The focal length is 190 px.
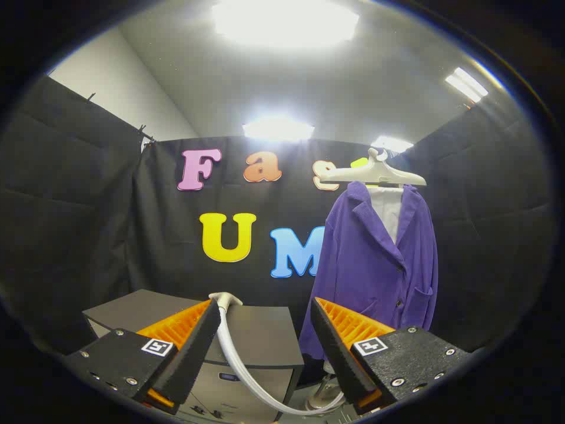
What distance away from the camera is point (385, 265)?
447 mm

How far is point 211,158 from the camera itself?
1102 millimetres

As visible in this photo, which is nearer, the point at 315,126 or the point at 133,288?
the point at 133,288

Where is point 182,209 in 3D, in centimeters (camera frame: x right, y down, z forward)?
(-56.2, -1.8, 98.3)

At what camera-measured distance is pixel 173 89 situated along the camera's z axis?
1515mm

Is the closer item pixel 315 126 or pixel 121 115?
pixel 121 115

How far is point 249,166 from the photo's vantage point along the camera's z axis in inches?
44.68

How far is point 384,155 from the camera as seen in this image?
1.835 ft

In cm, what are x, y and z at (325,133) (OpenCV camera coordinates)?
(73.5, -148.4, 289.5)

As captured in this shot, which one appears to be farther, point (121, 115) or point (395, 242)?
point (121, 115)

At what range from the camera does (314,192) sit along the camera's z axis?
112.0cm

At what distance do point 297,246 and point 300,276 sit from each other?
0.190m

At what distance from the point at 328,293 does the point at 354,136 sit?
320.7 centimetres

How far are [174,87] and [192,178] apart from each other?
161.5cm

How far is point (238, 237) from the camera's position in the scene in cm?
101.1

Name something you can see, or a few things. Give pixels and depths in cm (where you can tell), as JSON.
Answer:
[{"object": "purple jacket", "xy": [377, 271], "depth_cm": 44.8}, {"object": "white hanger", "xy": [374, 172]}, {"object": "dark grey cabinet", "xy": [259, 335], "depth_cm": 33.9}, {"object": "pale ribbed hose", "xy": [239, 366]}, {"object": "white garment", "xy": [388, 215], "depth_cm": 49.9}]

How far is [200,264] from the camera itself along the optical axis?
931mm

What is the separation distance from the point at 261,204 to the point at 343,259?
70.4cm
